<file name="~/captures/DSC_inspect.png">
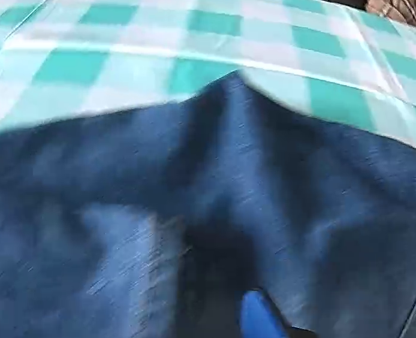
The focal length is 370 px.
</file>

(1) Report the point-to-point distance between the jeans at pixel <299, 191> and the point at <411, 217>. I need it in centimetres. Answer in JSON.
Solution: {"value_cm": 7.7}
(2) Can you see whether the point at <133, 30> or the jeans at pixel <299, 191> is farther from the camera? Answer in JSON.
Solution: {"value": "point at <133, 30>"}
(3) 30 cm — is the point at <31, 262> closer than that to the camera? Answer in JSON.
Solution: {"value": true}
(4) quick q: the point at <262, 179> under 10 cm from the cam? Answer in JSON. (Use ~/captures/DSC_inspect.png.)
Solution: {"value": false}
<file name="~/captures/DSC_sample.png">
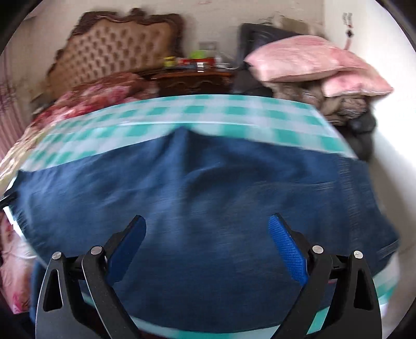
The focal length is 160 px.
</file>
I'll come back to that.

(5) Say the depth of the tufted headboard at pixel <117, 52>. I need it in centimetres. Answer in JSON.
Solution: {"value_cm": 105.2}
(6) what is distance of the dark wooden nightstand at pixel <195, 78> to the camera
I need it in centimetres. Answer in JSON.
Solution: {"value_cm": 96.8}
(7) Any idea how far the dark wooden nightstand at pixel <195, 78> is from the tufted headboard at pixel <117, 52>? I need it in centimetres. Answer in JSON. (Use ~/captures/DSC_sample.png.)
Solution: {"value_cm": 98.4}
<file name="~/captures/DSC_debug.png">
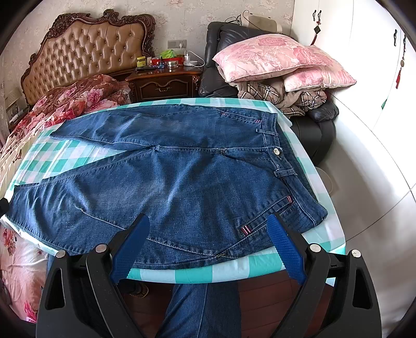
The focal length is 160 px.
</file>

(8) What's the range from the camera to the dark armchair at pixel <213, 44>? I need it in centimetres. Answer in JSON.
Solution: {"value_cm": 96.3}
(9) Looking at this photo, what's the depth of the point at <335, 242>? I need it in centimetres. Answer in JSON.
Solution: {"value_cm": 22.1}
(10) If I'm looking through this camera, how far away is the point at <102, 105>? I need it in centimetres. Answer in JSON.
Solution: {"value_cm": 87.0}
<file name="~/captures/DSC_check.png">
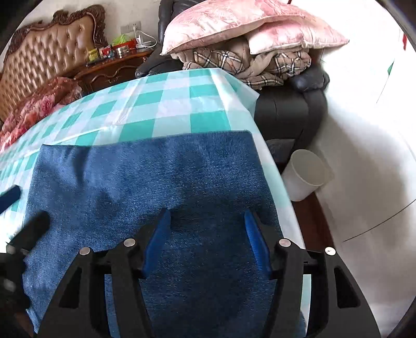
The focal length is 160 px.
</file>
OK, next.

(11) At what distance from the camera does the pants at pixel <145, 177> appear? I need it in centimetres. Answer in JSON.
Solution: {"value_cm": 12.3}
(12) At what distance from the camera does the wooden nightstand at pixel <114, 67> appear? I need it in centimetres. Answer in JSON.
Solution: {"value_cm": 71.7}
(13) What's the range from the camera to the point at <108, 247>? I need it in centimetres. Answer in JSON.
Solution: {"value_cm": 10.1}
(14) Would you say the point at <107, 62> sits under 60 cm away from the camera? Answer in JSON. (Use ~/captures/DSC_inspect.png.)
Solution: {"value": true}
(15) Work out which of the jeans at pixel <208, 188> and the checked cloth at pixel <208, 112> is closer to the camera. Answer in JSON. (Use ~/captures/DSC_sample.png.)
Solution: {"value": "jeans"}
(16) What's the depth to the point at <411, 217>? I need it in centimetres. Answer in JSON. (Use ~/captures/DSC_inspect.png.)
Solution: {"value_cm": 20.0}
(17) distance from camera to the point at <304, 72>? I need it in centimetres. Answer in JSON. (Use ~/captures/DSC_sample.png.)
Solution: {"value_cm": 49.7}
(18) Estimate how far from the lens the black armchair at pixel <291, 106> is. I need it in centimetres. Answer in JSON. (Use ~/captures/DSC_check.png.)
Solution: {"value_cm": 58.0}
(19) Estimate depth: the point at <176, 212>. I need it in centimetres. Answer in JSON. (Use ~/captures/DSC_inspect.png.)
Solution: {"value_cm": 18.9}
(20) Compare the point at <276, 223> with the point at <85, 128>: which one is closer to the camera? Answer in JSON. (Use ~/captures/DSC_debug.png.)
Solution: {"value": "point at <276, 223>"}
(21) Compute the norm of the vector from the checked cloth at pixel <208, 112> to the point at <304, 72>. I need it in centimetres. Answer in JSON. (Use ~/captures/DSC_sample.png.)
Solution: {"value_cm": 50.0}
